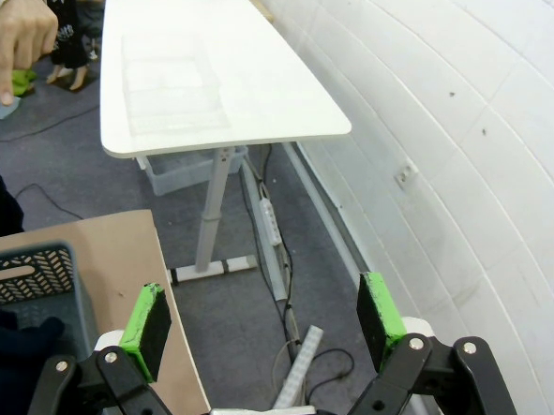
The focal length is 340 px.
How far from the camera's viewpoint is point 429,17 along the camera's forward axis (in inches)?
40.01

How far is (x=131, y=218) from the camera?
20.69 inches

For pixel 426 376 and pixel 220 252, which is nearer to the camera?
pixel 426 376

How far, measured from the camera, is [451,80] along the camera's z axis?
101.4cm

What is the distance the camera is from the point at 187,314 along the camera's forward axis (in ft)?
4.366

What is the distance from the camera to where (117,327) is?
16.57 inches

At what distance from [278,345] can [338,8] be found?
1562 millimetres

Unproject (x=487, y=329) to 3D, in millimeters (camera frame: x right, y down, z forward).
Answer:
(750, 428, 1007)

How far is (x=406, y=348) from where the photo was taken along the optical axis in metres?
0.090

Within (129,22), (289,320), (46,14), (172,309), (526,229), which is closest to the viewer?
(46,14)

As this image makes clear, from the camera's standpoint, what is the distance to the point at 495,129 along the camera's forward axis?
2.957 ft

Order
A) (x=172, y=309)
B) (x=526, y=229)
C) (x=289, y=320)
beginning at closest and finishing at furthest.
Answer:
(x=172, y=309), (x=526, y=229), (x=289, y=320)

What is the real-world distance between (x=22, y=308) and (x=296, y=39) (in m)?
1.907

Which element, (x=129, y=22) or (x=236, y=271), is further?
(x=236, y=271)

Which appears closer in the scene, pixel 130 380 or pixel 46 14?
pixel 130 380

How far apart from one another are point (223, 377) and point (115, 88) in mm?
1076

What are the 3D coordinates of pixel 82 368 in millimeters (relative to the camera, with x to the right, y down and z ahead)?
(-62, 51, 89)

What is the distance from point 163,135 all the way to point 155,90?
0.549 feet

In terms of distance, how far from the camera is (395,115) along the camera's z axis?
129.4 cm

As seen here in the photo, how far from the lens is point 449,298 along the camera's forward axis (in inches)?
46.01

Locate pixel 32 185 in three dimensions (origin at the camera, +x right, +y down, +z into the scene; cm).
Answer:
(-127.7, -12.3, 147.7)

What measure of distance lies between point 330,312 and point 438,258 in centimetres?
55.3

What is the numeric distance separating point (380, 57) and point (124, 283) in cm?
129.4
